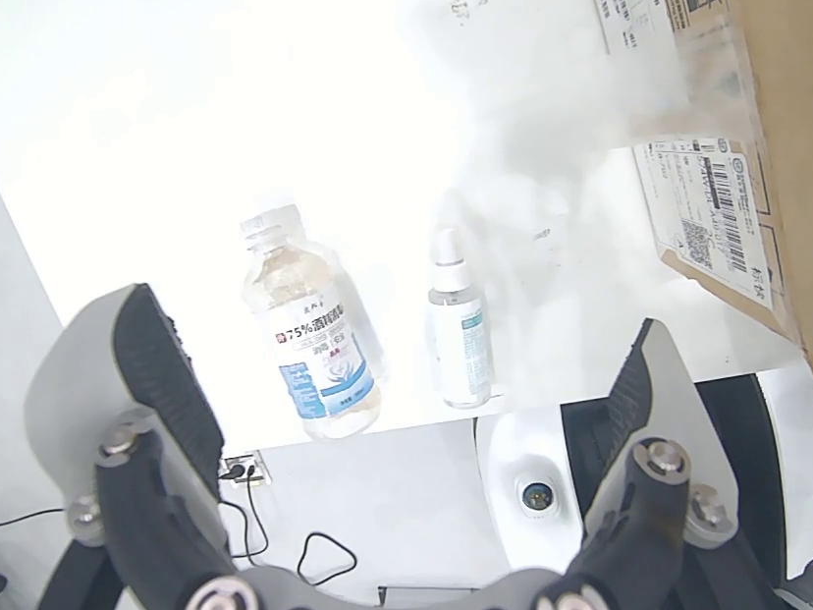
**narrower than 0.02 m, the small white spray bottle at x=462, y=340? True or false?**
False.

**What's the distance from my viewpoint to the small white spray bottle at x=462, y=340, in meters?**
Around 0.348 m.

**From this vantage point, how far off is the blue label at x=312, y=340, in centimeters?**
I'd say 33.6 cm.

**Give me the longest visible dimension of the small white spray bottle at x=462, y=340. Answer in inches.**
Estimated 5.4 in.

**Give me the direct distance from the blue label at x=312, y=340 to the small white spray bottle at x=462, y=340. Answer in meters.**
Straight line: 0.110 m.

